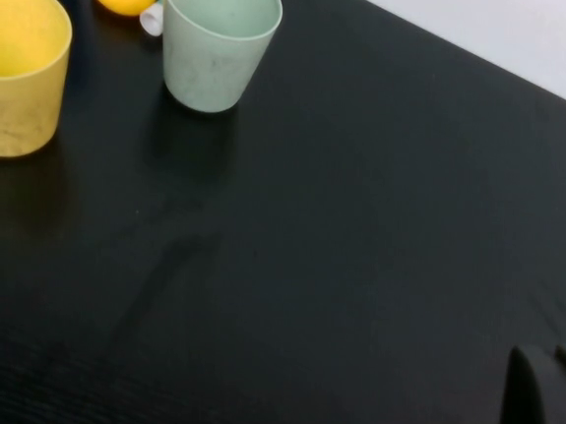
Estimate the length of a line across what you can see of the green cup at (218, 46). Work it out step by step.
Physical size ≈ 7.4 cm
Edge pixels: (162, 46), (268, 46)
Size in pixels = 268 - 162 = 106 px
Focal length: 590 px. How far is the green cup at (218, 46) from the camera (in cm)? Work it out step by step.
Depth = focal length · physical size / size in pixels = 590 · 7.4 / 106 = 41.2 cm
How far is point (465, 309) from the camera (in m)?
0.449
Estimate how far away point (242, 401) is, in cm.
35.5
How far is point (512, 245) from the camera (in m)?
0.501
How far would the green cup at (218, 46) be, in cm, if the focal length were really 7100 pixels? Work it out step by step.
Depth = focal length · physical size / size in pixels = 7100 · 7.4 / 106 = 495.7 cm
